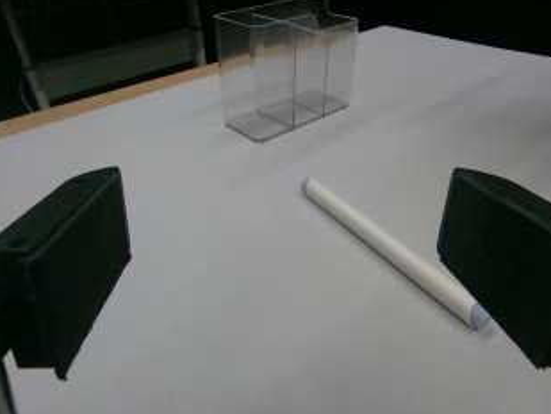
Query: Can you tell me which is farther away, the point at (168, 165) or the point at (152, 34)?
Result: point at (152, 34)
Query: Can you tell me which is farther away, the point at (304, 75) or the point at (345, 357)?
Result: point at (304, 75)
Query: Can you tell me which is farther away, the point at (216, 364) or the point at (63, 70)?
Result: point at (63, 70)
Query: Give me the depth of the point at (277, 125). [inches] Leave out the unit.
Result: 14.5
